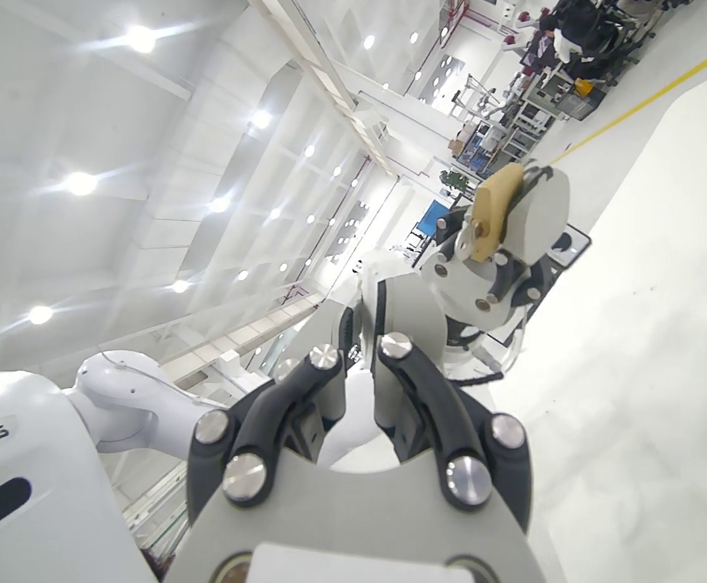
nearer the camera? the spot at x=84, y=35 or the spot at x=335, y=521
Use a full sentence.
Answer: In the comparison between the spot at x=84, y=35 and the spot at x=335, y=521, the closer to the camera is the spot at x=335, y=521.
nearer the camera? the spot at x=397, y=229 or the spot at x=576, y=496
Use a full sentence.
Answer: In the comparison between the spot at x=397, y=229 and the spot at x=576, y=496, the closer to the camera is the spot at x=576, y=496.
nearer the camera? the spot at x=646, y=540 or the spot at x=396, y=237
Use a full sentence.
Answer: In the comparison between the spot at x=646, y=540 and the spot at x=396, y=237, the closer to the camera is the spot at x=646, y=540.
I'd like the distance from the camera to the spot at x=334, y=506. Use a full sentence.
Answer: From the look of it, the spot at x=334, y=506 is 6.6 cm from the camera.
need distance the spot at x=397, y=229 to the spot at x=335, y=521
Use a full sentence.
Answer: In the real scene, the spot at x=397, y=229 and the spot at x=335, y=521 are separated by 693.1 cm, point to point.
